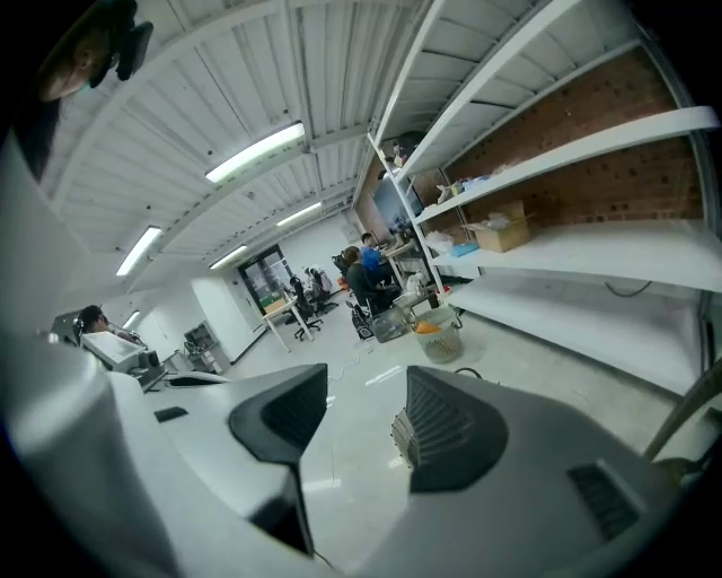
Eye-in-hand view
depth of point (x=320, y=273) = 4.11 m
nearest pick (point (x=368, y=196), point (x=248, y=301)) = point (x=368, y=196)
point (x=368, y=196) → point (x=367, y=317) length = 3.30 m
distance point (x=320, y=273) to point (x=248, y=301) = 3.25 m
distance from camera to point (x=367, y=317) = 2.18 m
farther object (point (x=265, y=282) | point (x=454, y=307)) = point (x=265, y=282)
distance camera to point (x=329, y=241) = 5.30 m
